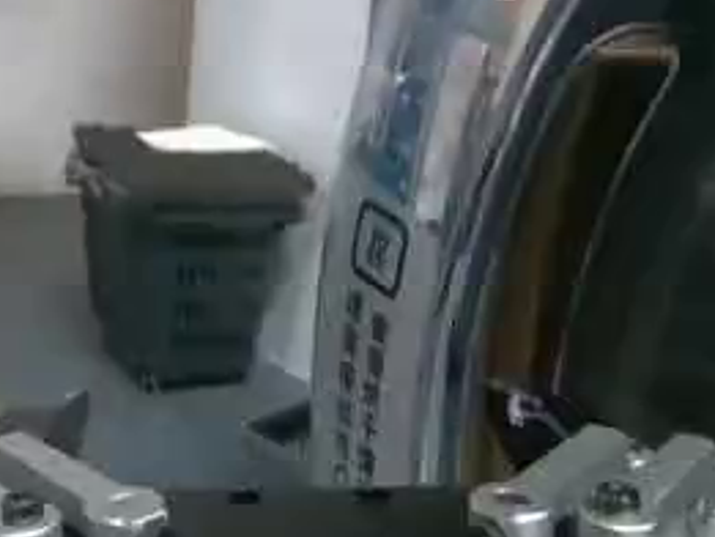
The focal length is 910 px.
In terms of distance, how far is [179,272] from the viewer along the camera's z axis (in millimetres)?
1664

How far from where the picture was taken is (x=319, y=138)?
1700mm

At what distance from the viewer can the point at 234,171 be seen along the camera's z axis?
1.616 m

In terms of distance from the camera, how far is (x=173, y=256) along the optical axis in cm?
164.4

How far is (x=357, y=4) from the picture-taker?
161.7 cm

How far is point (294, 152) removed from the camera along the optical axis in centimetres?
175.0
